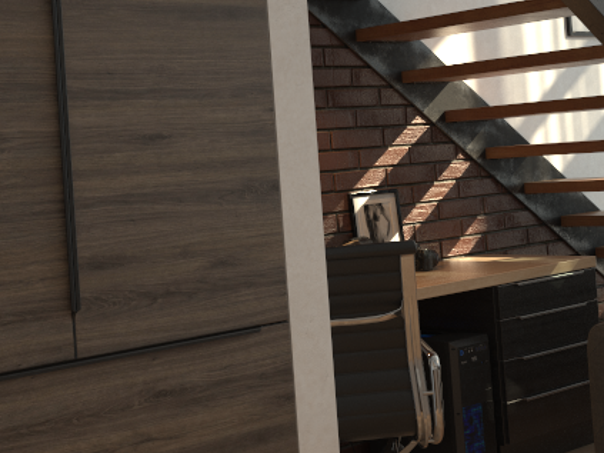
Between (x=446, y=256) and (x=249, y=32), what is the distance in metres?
2.66

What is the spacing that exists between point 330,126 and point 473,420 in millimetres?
1260

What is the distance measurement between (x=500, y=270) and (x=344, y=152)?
2.55ft

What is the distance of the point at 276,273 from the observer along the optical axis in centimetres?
307

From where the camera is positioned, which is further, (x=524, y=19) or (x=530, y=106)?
(x=530, y=106)

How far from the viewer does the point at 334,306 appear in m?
3.55

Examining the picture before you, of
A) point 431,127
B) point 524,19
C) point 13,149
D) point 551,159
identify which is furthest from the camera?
point 551,159

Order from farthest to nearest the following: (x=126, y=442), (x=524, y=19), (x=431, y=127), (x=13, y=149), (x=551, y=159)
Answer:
(x=551, y=159)
(x=431, y=127)
(x=524, y=19)
(x=126, y=442)
(x=13, y=149)

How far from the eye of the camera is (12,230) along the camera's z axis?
8.51 feet

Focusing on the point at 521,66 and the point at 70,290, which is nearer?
the point at 70,290

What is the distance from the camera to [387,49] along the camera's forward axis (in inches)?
207

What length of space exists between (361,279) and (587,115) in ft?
9.88

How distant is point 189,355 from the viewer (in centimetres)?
289

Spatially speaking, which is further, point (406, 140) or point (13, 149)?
point (406, 140)

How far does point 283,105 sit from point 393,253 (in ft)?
1.99

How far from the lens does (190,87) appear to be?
290cm

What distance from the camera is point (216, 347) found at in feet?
9.66

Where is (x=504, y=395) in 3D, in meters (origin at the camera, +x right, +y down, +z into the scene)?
(0.76, 0.62, 4.82)

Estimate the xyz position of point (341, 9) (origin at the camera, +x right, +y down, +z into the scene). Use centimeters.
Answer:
(16, -88, 508)

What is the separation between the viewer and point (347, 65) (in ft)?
16.8

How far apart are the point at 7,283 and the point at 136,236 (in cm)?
33

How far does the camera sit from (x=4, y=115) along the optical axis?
8.47ft

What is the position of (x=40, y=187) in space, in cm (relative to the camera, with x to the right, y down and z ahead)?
(-54, -8, 264)
